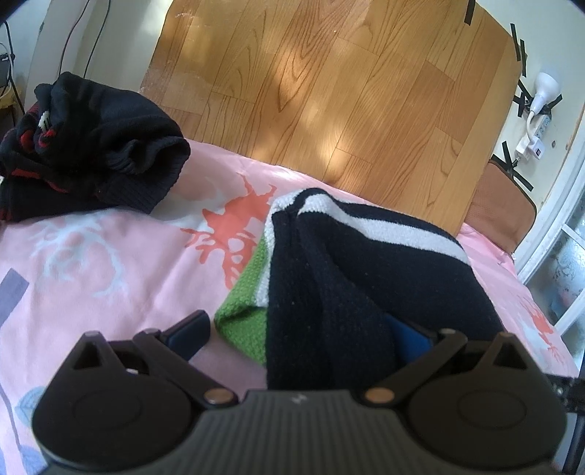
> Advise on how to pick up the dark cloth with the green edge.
Pinch a thick fold of the fabric firmly and lift it slowly so it doesn't unfold or drag.
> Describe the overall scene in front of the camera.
A wide-angle view shows a bed covered with a pale pink patterned sheet, with a wooden headboard behind it. A dark folded cloth with white and green edging rests in the middle, and another dark bundle of fabric lies at the left. Black gripper parts fill the bottom of the view.
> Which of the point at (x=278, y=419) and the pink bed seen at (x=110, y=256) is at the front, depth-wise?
Closer: the point at (x=278, y=419)
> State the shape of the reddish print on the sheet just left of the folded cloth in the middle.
An irregular splotch with pointed arms
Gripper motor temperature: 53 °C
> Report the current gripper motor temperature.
The gripper motor temperature is 53 °C.
